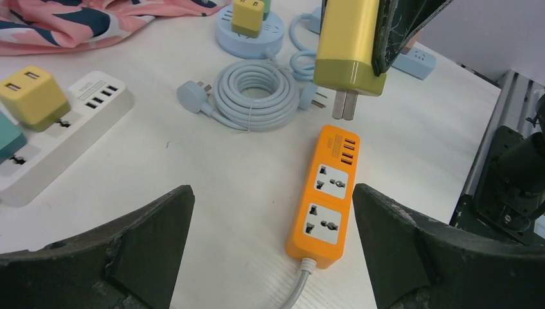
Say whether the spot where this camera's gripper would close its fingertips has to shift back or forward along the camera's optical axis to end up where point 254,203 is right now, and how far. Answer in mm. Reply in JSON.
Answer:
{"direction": "forward", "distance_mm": 146}

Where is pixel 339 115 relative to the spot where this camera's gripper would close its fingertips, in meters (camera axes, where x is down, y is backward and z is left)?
(-0.041, -0.005, -0.036)

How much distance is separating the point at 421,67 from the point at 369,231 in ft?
1.44

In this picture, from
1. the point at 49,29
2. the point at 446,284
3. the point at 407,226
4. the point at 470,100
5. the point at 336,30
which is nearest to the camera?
the point at 446,284

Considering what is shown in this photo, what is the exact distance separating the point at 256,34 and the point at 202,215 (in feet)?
0.90

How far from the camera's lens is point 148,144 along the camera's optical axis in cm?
31.2

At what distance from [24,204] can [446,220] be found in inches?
17.42

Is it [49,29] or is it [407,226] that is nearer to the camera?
[407,226]

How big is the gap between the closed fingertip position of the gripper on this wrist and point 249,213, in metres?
0.15

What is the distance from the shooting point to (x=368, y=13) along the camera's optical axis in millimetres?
127

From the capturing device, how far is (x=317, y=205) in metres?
0.27

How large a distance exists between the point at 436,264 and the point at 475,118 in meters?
0.48

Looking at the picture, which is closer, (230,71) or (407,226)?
(407,226)

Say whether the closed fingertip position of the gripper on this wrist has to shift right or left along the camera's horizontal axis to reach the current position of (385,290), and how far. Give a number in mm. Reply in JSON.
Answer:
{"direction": "right", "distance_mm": 44}

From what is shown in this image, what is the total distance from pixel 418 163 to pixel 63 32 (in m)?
0.48

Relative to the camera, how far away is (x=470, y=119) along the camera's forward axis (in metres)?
0.45

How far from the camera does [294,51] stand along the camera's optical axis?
460 mm

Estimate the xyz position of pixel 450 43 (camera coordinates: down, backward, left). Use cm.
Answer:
(-24.2, -59.5, -37.6)

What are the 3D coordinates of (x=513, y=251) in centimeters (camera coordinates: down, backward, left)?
(2.1, -6.1, -5.2)

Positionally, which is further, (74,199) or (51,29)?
(51,29)

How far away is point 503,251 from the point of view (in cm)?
6.1

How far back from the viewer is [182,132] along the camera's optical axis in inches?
12.94

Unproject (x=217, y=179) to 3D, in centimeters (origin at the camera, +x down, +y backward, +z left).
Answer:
(2.6, -30.4, 6.5)

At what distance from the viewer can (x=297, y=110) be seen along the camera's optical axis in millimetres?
385

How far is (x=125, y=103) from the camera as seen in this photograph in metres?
0.32

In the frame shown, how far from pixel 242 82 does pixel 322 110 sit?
0.12 meters

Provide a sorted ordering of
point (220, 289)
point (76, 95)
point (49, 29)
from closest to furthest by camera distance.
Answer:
point (220, 289) < point (76, 95) < point (49, 29)
